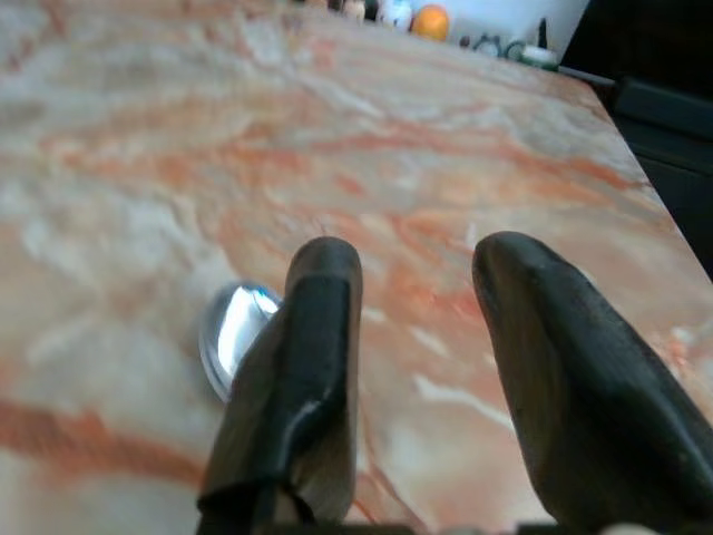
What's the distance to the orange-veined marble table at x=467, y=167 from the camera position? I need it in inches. 14.9 in
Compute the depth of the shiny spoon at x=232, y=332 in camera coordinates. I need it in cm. 18.1 cm
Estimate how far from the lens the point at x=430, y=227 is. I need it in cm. 29.7 cm
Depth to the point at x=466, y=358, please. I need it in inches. 8.5 in
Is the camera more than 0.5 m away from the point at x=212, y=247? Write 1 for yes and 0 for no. 0
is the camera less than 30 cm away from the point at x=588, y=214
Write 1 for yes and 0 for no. 0
